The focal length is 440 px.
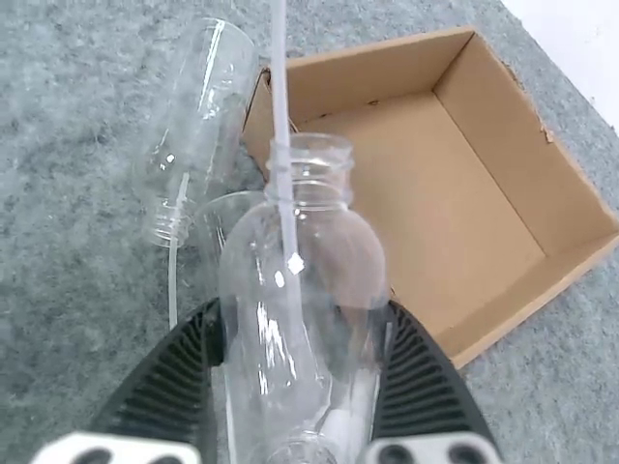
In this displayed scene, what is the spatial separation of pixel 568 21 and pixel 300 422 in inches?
16.27

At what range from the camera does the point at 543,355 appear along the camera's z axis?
258mm

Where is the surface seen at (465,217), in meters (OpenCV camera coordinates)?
(0.105, -0.008, 0.288)

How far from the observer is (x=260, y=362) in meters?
0.12

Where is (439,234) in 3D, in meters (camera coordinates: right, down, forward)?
(0.084, 0.002, 0.277)

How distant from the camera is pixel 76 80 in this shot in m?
0.24

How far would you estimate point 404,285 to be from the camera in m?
0.25

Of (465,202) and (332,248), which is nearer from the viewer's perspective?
(332,248)

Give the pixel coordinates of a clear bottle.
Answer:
(301, 290)

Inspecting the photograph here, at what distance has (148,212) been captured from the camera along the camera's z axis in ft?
0.71

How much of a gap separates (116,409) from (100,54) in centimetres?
22.6

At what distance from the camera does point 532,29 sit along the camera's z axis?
15.82 inches

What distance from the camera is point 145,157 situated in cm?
23.0

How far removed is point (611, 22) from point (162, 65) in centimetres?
35.2

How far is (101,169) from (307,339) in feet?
0.51

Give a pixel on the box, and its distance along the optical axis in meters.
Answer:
(435, 183), 0.292 meters

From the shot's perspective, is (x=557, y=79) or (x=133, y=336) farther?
(x=557, y=79)

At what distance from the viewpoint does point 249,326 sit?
0.387 feet

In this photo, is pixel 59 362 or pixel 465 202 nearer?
pixel 59 362
